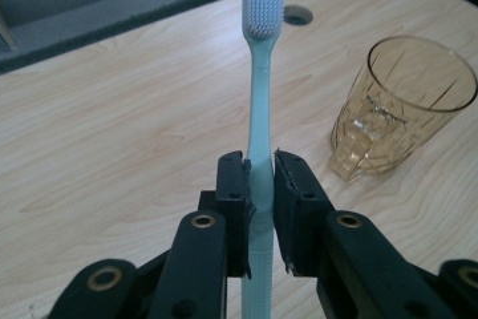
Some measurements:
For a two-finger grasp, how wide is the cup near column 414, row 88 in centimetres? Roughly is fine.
7 centimetres.
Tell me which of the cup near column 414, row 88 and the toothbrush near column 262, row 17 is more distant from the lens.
The cup.
